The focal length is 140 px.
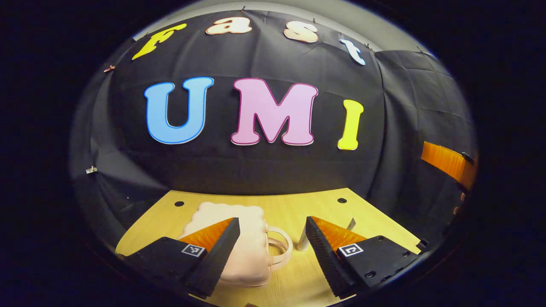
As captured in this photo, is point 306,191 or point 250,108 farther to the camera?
point 306,191

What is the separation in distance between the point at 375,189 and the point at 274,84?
3.271 feet

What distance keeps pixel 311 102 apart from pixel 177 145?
634mm

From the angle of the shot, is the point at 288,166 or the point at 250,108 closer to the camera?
the point at 250,108

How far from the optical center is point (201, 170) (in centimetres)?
57.6

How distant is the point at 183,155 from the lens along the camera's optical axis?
0.524 m

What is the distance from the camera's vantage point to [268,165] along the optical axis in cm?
61.4

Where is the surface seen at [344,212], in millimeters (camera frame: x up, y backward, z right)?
(-310, -538, 350)

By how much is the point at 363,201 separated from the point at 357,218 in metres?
0.178

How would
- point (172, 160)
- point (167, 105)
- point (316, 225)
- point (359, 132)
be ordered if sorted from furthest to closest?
point (359, 132), point (172, 160), point (167, 105), point (316, 225)

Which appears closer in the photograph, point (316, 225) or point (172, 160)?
point (316, 225)

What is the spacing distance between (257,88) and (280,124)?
19.9cm

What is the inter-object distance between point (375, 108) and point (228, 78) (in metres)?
0.832

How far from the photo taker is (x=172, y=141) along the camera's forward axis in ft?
1.555

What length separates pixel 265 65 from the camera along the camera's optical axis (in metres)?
0.468

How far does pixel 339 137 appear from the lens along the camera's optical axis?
624 mm

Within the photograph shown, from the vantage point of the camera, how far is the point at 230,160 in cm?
57.6

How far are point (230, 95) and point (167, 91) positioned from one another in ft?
1.003

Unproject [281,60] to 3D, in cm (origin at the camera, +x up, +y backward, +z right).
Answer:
(48.6, -47.2, 4.1)

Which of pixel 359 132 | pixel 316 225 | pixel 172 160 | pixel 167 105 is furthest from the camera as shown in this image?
pixel 359 132

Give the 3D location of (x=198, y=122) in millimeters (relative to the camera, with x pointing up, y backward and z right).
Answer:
(153, -482, -297)

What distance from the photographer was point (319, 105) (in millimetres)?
557

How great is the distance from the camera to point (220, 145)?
0.540m
